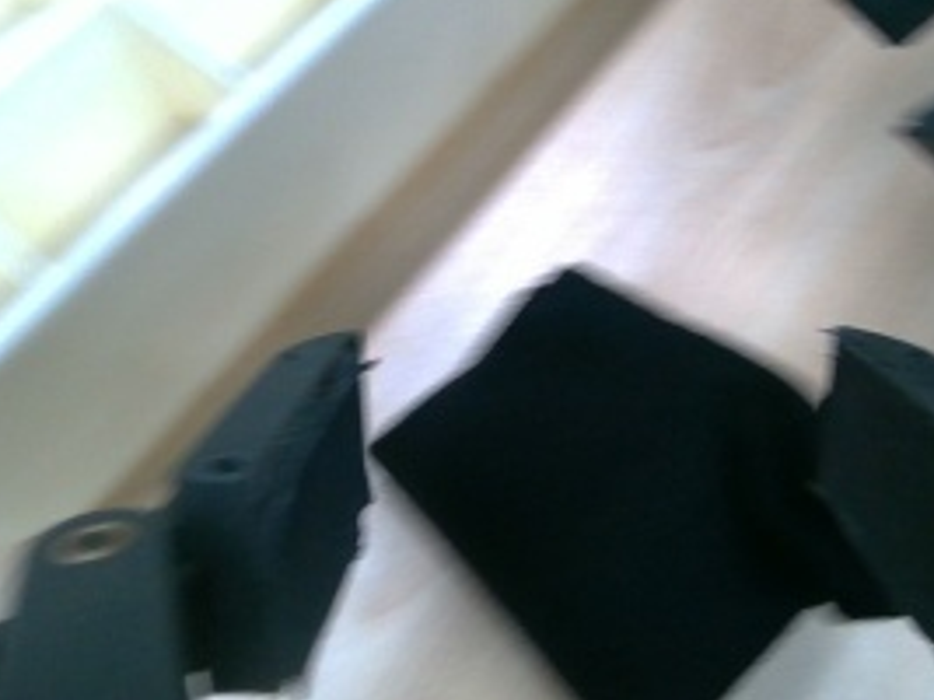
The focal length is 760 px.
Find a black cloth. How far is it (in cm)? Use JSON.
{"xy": [603, 463], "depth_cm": 18.6}
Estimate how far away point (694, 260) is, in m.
0.208
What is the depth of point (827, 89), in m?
0.228
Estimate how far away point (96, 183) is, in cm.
20.5
